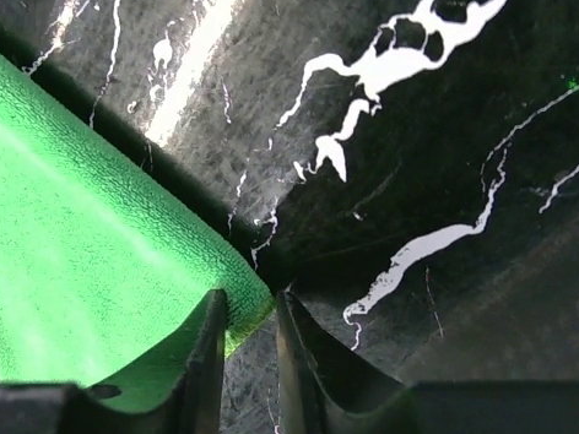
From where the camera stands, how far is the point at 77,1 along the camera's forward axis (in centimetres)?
14.1

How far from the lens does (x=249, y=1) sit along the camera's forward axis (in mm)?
126

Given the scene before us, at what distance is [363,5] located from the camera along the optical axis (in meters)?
0.118

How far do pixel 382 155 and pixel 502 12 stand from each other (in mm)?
41

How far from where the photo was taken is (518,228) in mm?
127

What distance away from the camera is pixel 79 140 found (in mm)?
147

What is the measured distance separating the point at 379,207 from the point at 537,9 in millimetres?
58

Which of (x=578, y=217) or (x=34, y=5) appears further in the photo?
(x=34, y=5)

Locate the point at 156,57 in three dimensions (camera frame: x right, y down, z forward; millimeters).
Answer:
(-39, -47, 140)

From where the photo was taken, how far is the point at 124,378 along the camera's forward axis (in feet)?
0.257

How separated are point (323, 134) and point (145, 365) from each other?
7.8cm

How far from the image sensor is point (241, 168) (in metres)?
0.145

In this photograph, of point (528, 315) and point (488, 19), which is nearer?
point (488, 19)

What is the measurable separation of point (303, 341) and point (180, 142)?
78 millimetres

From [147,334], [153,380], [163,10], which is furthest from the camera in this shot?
[147,334]

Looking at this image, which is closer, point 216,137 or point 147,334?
point 216,137

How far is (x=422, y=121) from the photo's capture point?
0.407ft

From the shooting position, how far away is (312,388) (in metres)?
0.076

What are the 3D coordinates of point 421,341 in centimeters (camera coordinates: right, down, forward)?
(4.0, 3.8, 14.8)

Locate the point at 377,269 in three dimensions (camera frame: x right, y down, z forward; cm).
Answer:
(2.6, 1.5, 14.3)

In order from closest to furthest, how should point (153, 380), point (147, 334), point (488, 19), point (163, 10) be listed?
point (153, 380)
point (488, 19)
point (163, 10)
point (147, 334)

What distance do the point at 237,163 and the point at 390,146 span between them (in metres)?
0.045

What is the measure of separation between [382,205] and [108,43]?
0.309 ft
